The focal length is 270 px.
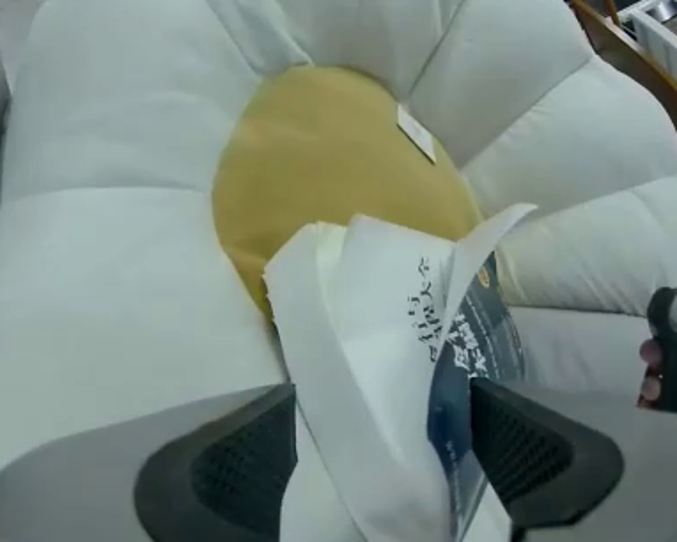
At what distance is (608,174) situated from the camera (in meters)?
0.23

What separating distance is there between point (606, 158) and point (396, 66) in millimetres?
314

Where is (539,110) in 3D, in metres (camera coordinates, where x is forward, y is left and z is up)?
(0.275, -0.283, 0.231)

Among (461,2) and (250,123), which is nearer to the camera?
(250,123)

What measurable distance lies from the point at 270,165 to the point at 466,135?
0.999 feet

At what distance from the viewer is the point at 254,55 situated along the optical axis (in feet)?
0.54

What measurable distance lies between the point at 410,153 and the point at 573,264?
0.27 m

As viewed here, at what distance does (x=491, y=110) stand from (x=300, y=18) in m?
0.28

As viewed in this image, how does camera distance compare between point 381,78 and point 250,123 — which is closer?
point 250,123

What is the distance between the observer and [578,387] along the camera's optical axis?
223mm

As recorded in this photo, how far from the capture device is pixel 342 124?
18.8 centimetres

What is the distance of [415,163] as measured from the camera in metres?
0.23

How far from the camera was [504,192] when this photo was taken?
326 millimetres

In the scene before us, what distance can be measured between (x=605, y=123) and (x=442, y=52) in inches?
10.05

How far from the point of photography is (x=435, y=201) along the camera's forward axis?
0.750 ft

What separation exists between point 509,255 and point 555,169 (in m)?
0.14

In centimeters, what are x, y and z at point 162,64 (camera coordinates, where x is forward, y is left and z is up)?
(12.0, 10.9, 11.7)

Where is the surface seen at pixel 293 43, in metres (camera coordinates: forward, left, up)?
(0.180, 0.045, 0.188)

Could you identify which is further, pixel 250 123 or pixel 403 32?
pixel 403 32

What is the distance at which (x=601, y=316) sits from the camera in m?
0.24

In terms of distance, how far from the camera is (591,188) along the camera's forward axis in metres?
0.25
